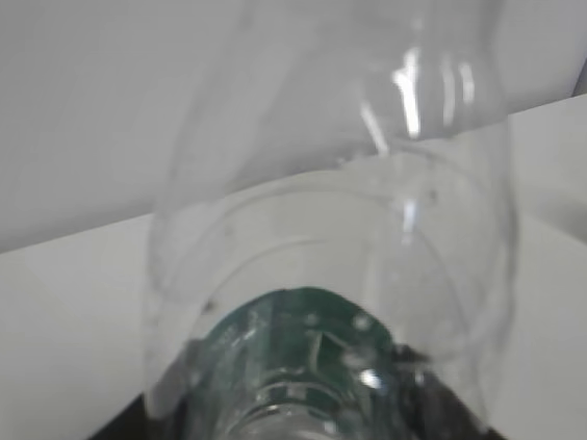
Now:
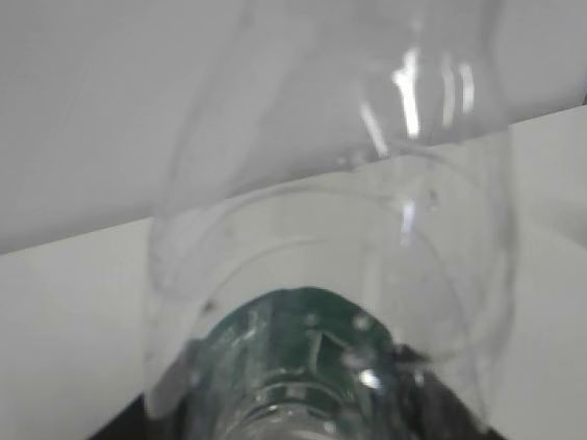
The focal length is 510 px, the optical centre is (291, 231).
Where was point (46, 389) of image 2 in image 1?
[46, 391]
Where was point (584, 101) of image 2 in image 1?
[573, 92]
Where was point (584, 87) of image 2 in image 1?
[573, 79]
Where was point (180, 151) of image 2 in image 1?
[175, 147]
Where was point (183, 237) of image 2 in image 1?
[180, 235]
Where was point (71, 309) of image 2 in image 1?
[69, 309]
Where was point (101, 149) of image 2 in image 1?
[96, 146]
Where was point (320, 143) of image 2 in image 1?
[315, 137]
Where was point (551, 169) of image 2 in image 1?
[543, 161]
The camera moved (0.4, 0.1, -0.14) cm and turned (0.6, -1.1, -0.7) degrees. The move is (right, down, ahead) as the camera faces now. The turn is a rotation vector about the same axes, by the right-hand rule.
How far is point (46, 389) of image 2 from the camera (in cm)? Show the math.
Match in image 1: (46, 391)
Lens distortion: small
With the camera's turn undone = (46, 391) rotated by (-0.6, 1.1, 0.7) degrees = (55, 392)
Shift in x = 55 - 46 = 9 px, too small to triangulate
Depth by eye ≈ 18.5 cm
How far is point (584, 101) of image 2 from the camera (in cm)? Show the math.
Match in image 1: (573, 92)
Lens distortion: small
With the camera's turn undone = (573, 92) rotated by (-0.6, 1.1, 0.7) degrees = (587, 100)
Shift in x = 587 - 584 = 3 px, too small to triangulate
Depth by eye ≈ 78.0 cm
